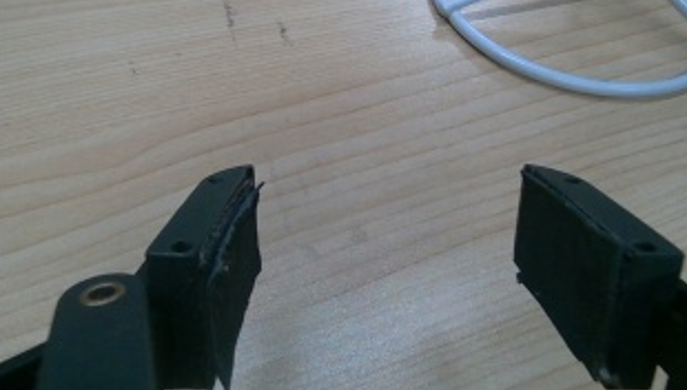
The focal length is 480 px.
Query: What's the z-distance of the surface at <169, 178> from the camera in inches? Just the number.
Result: 6.4
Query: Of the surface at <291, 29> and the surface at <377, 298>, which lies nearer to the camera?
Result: surface at <377, 298>
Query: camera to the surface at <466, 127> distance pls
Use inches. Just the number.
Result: 7.0
